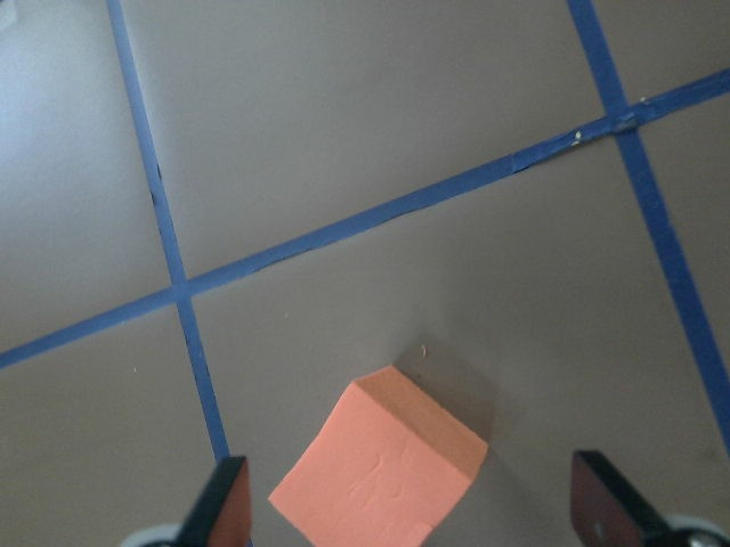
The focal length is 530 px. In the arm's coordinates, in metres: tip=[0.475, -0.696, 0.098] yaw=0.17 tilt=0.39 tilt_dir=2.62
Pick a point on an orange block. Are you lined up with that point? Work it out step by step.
Orange block: pixel (391, 462)
Where the gripper would land: (436, 440)
Offset right in the picture ≈ -0.015 m
Offset up in the picture ≈ -0.007 m
Picture right, in the arm's axes = (cos(yaw), sin(yaw)) = (cos(0.17), sin(0.17)) = (0.986, 0.169)
Picture up, in the arm's axes = (-sin(yaw), cos(yaw)) = (-0.169, 0.986)
Move = offset right × picture right + offset up × picture up = -0.015 × (0.986, 0.169) + (-0.007) × (-0.169, 0.986) = (-0.014, -0.009) m
Target = tip + move = (0.475, -0.696) + (-0.014, -0.009) = (0.461, -0.705) m
Length of the move = √((-0.014)² + (-0.009)²) = 0.017 m
Lined up (within 0.02 m)? 0.017 < 0.02, so yes
